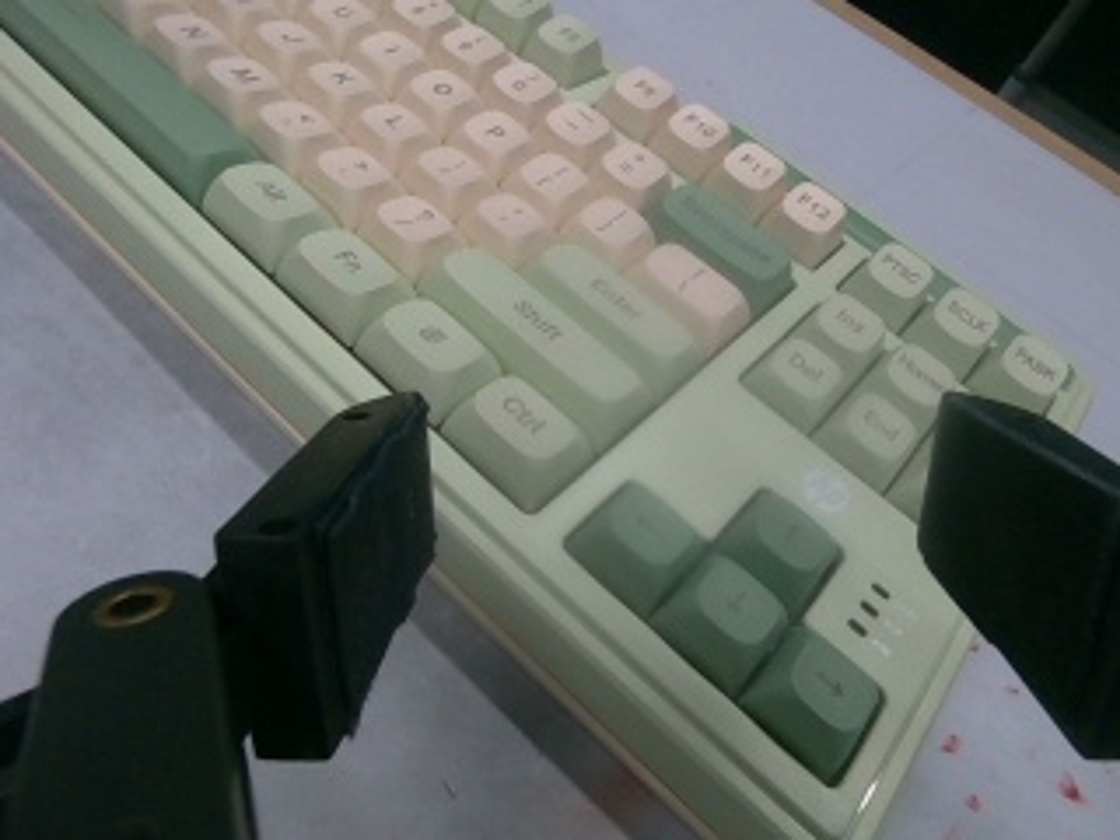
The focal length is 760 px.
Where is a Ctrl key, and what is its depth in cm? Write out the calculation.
Position in the image: (509, 428)
Opposite edges: (471, 396), (566, 484)
Size in pixels = √((566 − 471)² + (484 − 396)²) = 129 px
Physical size ≈ 2.3 cm
Distance from the camera = focal length × physical size ÷ size in pixels = 760 × 2.3 ÷ 129 = 13.6 cm
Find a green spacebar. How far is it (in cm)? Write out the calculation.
Position in the image: (120, 82)
Opposite edges: (91, 106), (141, 52)
Size in pixels = √((141 − 91)² + (106 − 52)²) = 74 px
Physical size ≈ 1.6 cm
Distance from the camera = focal length × physical size ÷ size in pixels = 760 × 1.6 ÷ 74 = 16.4 cm
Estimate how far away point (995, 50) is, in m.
1.450
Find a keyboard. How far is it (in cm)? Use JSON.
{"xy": [425, 201], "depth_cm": 16.8}
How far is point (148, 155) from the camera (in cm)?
15.6
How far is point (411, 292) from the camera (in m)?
0.150
